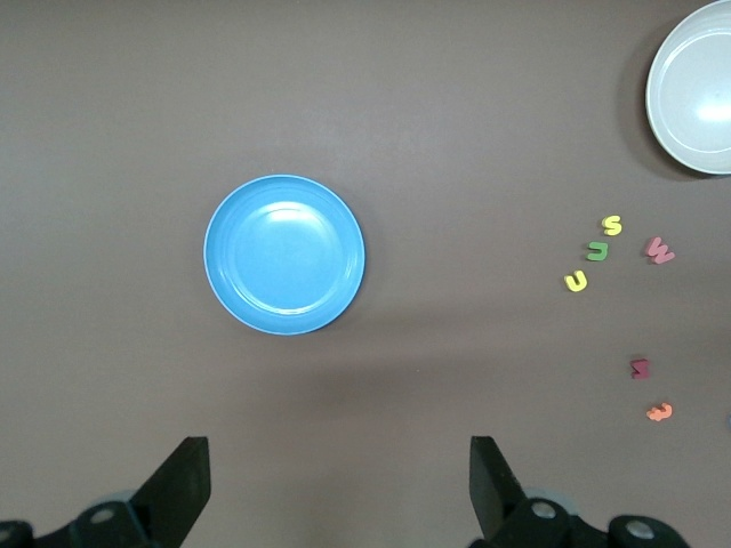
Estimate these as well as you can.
L/R of the blue plate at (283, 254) w.r.t. gripper: Left
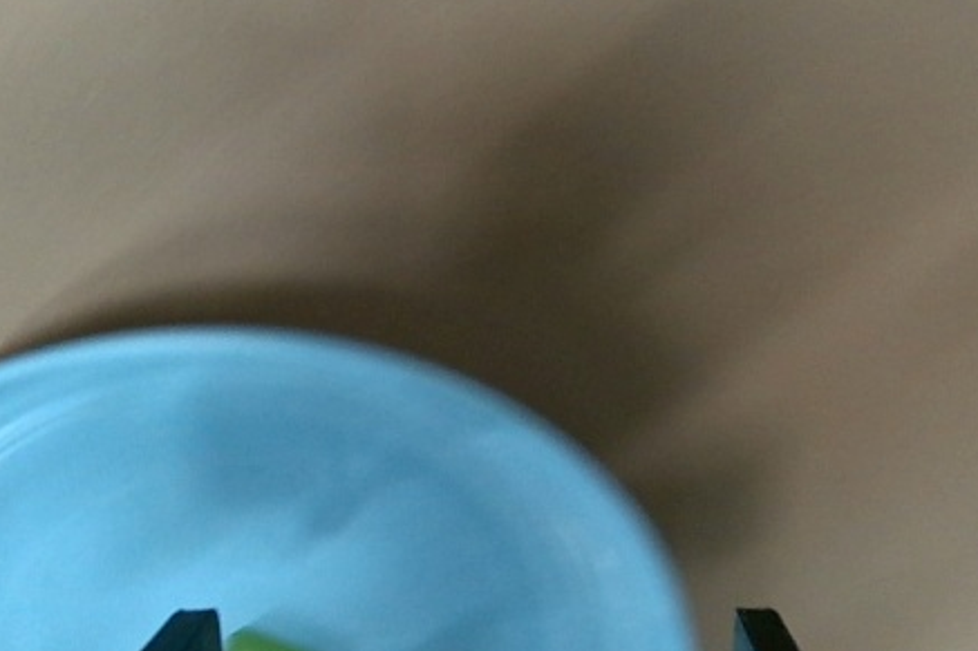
L/R of the blue plate at (551, 515) w.r.t. gripper: Right
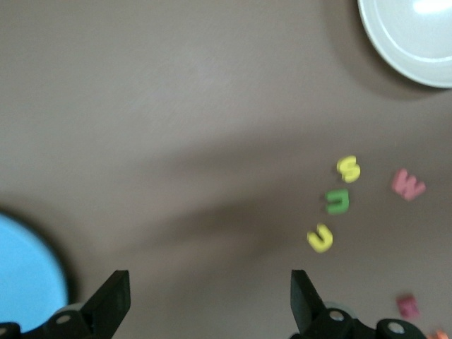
L/R of the blue plate at (28, 268) w.r.t. gripper: Left
